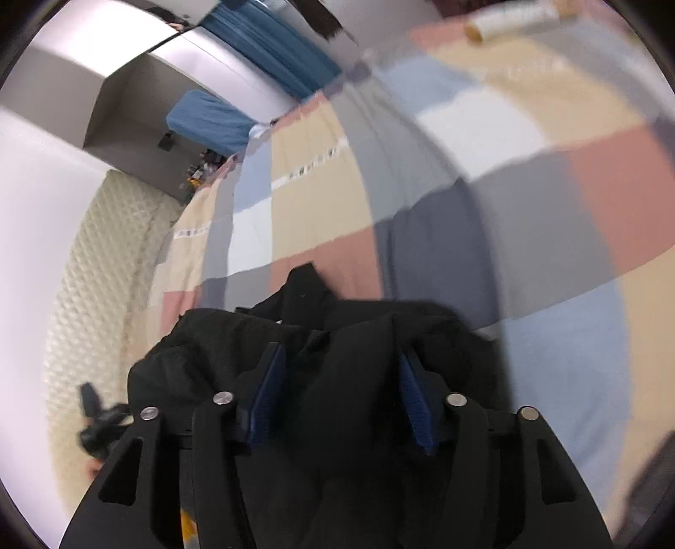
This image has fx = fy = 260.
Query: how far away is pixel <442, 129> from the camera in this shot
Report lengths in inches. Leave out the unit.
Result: 12.8
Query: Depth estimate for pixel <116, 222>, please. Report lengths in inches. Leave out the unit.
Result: 32.2
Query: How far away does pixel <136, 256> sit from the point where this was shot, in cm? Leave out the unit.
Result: 88.0
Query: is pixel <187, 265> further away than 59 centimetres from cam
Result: yes
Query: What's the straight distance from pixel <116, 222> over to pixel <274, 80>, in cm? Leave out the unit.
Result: 148.2
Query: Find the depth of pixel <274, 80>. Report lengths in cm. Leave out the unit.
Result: 146.8
